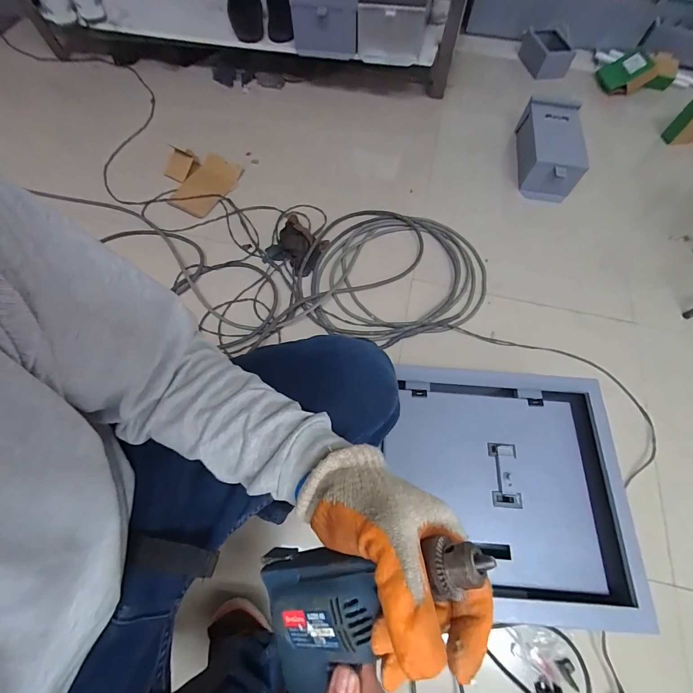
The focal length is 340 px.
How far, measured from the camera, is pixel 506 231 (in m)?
1.194

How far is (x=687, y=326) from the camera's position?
0.943 meters

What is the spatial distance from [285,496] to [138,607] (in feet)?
0.553

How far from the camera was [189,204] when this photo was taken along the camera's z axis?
1.036 m

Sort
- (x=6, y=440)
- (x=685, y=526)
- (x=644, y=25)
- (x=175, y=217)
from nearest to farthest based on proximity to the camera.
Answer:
(x=6, y=440) < (x=685, y=526) < (x=175, y=217) < (x=644, y=25)

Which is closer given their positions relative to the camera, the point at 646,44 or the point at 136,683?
the point at 136,683

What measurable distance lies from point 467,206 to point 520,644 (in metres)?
1.211

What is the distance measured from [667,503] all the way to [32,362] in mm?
1055

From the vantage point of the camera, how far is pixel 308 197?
4.745 ft

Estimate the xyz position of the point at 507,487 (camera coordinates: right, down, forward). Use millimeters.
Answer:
(290, 255, 618)

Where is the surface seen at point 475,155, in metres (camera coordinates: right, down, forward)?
(0.419, -0.619, 1.110)

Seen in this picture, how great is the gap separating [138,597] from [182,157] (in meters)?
1.154

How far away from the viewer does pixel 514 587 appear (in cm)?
55.9

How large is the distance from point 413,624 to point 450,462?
50.6 cm

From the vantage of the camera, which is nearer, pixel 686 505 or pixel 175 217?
pixel 686 505

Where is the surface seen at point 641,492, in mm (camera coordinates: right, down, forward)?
(635, 314, 735)

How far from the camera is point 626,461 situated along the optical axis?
0.758 m

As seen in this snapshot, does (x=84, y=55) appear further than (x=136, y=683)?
Yes

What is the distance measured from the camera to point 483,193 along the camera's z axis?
1.195 metres

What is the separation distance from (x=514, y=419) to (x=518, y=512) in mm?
167

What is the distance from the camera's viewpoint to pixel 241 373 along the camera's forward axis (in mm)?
326

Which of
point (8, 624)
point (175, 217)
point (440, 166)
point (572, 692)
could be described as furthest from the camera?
point (440, 166)

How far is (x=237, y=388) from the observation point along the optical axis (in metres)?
0.307
